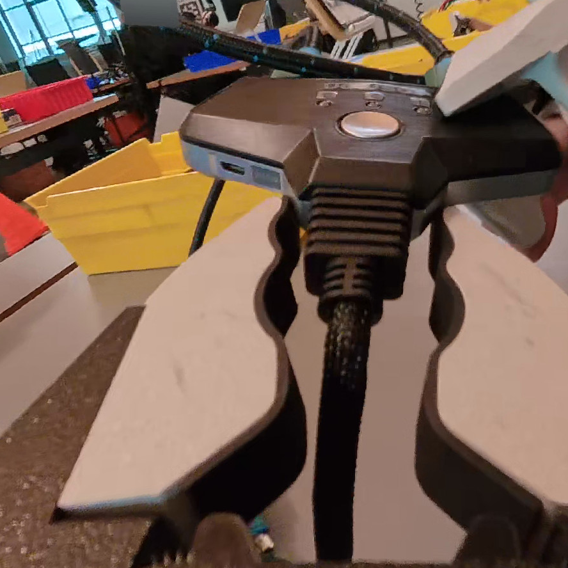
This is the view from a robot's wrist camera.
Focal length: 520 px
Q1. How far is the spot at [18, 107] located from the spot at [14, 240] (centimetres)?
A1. Around 140.9 cm.

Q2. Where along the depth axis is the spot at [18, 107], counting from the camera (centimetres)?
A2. Around 225.1 cm.

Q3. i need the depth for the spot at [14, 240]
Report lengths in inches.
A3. Around 136.4 in.

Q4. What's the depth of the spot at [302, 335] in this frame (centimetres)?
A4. Around 39.0 cm.

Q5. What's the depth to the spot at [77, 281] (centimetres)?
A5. Around 62.8 cm.

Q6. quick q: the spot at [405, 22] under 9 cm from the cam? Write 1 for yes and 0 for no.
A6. 0

